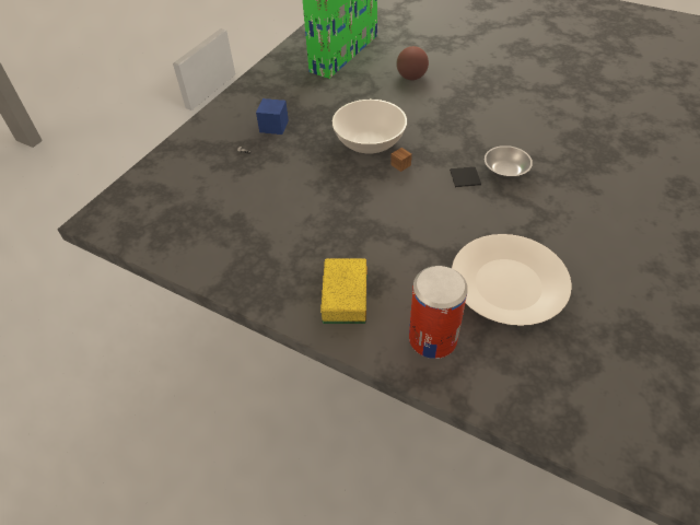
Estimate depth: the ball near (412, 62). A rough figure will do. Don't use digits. One thousand one hundred fifty-eight millimetres.
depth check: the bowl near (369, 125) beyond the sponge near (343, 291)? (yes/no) Yes.
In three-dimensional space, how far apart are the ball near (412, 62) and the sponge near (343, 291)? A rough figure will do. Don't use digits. Five hundred eighty-two millimetres.
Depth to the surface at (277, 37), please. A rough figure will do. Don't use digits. Two thousand seven hundred forty-one millimetres.
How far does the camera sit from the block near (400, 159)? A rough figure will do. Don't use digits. One thousand two millimetres.
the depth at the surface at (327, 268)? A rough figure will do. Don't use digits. Eight hundred thirty-five millimetres.
